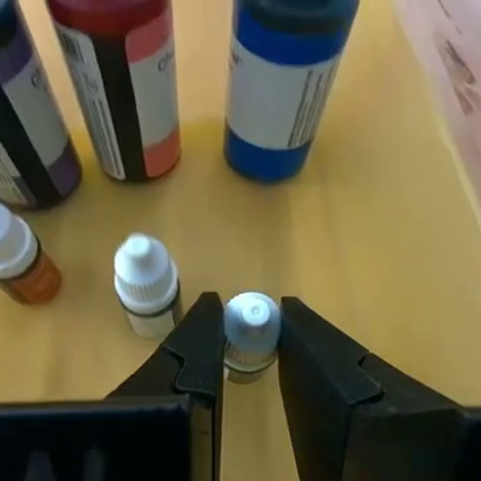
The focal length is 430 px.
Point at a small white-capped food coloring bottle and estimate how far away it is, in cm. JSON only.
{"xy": [250, 332], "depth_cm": 9.8}
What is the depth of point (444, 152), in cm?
18.7
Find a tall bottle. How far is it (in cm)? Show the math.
Position in the image: (279, 80)
Edge pixels: (228, 85), (329, 93)
Size in pixels = sqrt((329 - 228)^2 + (93 - 85)^2) = 101 px
Actual size: about 3.2 cm
Depth = focal length * actual size / size in pixels = 430 * 3.2 / 101 = 13.6 cm
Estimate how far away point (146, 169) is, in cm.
16.2
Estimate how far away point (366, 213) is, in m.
0.17
